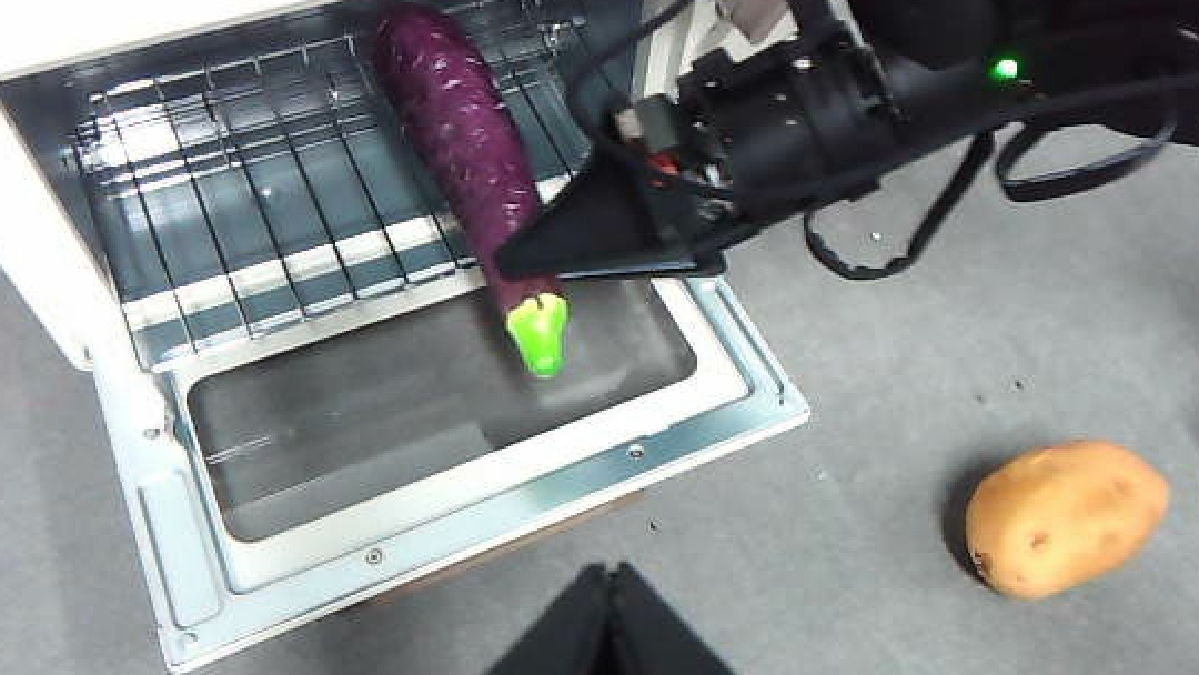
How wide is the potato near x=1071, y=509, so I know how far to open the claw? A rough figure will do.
6 cm
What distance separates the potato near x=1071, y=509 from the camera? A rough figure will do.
44 cm
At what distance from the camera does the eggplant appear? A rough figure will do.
48 cm
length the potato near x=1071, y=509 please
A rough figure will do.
9 cm
